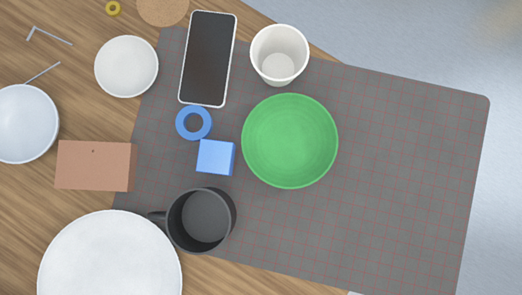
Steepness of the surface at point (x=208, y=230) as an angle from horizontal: 0°
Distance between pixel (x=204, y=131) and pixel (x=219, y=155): 0.057m
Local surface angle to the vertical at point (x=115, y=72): 88°
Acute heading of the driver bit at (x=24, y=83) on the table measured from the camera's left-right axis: 33°
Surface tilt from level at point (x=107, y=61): 35°
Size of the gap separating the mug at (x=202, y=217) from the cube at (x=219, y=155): 0.021m
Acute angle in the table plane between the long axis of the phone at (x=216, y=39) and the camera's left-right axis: 82°
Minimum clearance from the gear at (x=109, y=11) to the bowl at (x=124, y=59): 0.045m
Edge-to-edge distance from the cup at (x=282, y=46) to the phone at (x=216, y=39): 0.046m
